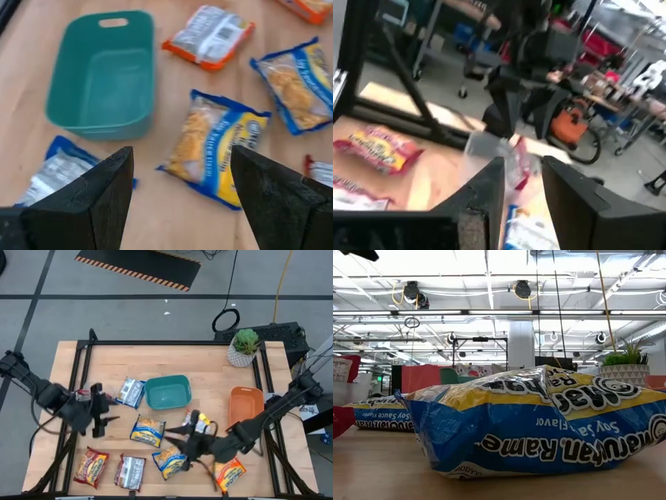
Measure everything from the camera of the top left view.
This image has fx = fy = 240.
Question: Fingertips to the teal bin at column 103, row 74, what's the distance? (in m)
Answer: about 0.360 m

